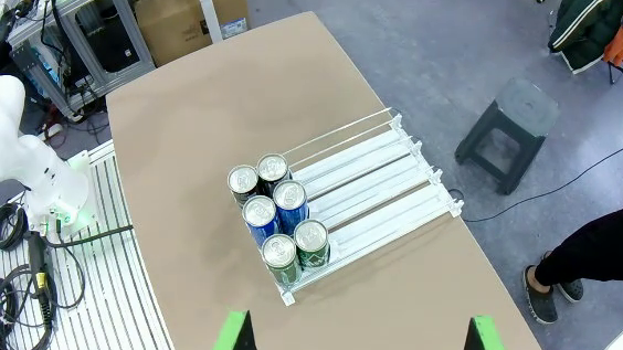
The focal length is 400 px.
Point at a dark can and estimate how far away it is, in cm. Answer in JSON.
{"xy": [278, 247], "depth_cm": 57.8}
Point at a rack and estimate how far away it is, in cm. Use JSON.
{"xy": [373, 191], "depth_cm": 77.3}
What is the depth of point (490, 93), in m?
2.028
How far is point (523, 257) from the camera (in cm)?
169.4
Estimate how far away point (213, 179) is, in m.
0.775
